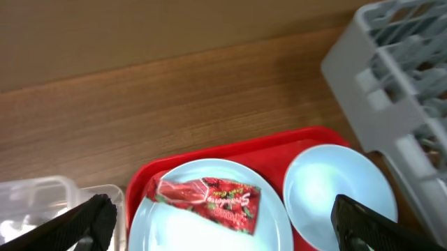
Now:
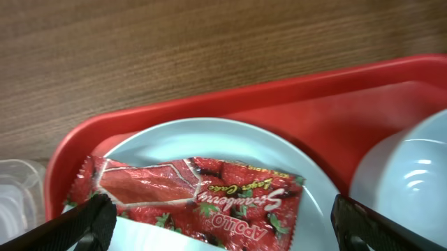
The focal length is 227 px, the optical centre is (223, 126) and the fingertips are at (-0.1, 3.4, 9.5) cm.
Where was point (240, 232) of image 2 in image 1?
[229, 217]
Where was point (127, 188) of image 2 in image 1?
[172, 193]
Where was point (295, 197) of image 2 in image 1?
[256, 198]
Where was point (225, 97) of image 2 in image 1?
[218, 149]
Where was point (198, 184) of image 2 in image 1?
[207, 191]
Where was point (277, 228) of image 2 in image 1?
[248, 214]
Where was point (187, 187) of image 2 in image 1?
[201, 193]
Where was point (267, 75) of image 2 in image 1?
[239, 139]
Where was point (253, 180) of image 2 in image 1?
[234, 188]
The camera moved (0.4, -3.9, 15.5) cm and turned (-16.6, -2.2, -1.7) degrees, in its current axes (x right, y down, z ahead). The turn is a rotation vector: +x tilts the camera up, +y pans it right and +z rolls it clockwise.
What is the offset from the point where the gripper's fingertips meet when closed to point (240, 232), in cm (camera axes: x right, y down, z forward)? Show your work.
In image 1: (229, 217)
Lens distortion: small
Without the rotation = (229, 217) rotated by (16.6, 2.2, 1.7) degrees = (236, 147)
Shift in y = 147 - 232 = -85 px
Pixels from centre = 147 - 126 = 21 px
Depth = (focal length * move down - pixels from centre * move ahead) / shift = (227 * (-3.9) - 21 * 15.5) / (-85) = (-885.3 - 325.5) / (-85) = -1210.8 / (-85) = 14.2 cm
Right of the camera = (x - centre x) * depth / focal length = (240 - 223) * 14.2 / 227 = 1.1 cm
Down from the camera = (y - centre y) * depth / focal length = (232 - 126) * 14.2 / 227 = 6.6 cm
From the fingertips = (right, down, depth) - fingertips = (1.1, 6.6, 14.2) - (-0.1, 3.4, 9.5) = (1.2, 3.2, 4.7) cm
Between the fingers? no
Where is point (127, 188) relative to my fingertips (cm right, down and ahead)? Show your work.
In image 1: (172, 193)
Lens distortion: small
Without the rotation = (172, 193) rotated by (16.6, 2.2, 1.7) degrees = (182, 124)
Shift in y = 124 - 188 = -64 px
Pixels from centre = 124 - 126 = -2 px
Depth = (focal length * move down - pixels from centre * move ahead) / shift = (227 * (-3.9) - (-2) * 15.5) / (-64) = (-885.3 - (-31)) / (-64) = -854.3 / (-64) = 13.3 cm
Right of the camera = (x - centre x) * depth / focal length = (127 - 223) * 13.3 / 227 = -5.6 cm
Down from the camera = (y - centre y) * depth / focal length = (188 - 126) * 13.3 / 227 = 3.6 cm
From the fingertips = (right, down, depth) - fingertips = (-5.6, 3.6, 13.3) - (-0.1, 3.4, 9.5) = (-5.5, 0.2, 3.8) cm
Between the fingers? no
